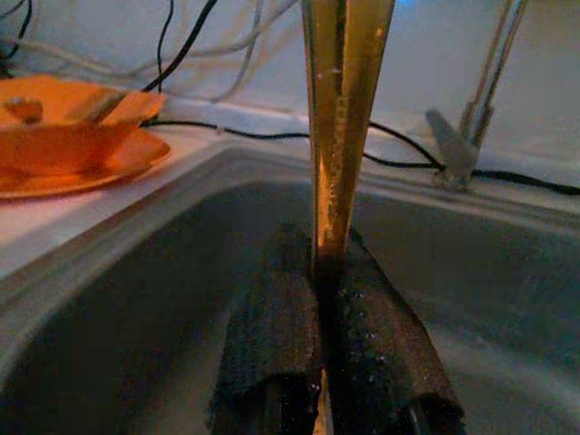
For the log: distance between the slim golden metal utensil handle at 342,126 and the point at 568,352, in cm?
about 42.6 centimetres
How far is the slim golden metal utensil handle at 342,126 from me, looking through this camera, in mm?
about 61 millimetres
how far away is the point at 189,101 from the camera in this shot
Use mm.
about 492 millimetres
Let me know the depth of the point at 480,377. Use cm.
about 38.6 centimetres
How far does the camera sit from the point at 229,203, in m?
about 0.358 metres
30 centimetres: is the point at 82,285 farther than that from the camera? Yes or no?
no
